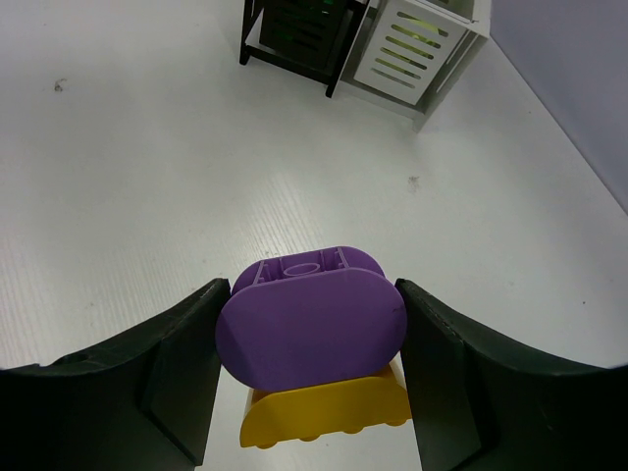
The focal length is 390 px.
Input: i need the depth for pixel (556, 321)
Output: approximately 374 millimetres
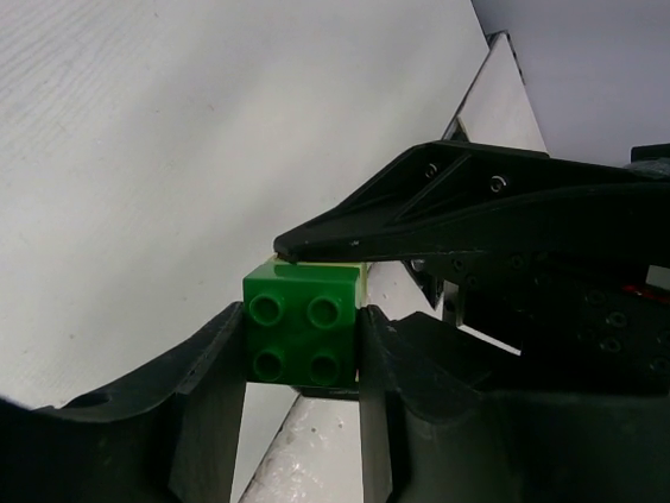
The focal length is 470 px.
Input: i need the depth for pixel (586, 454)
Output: approximately 32 millimetres
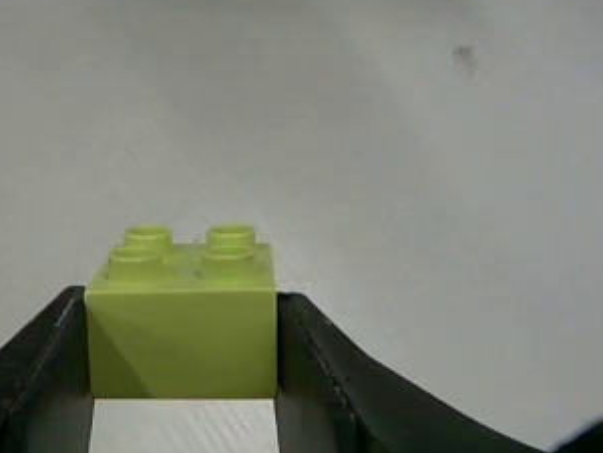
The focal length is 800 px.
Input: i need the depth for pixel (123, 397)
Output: approximately 132 millimetres
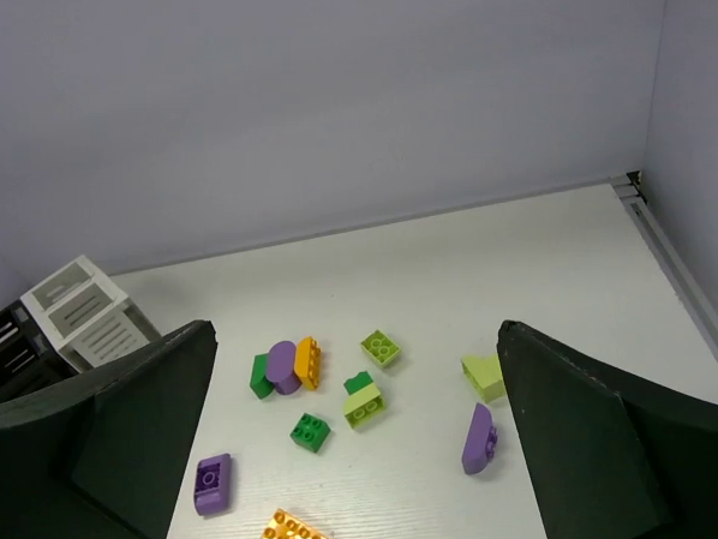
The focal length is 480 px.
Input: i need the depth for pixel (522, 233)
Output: approximately 684 millimetres
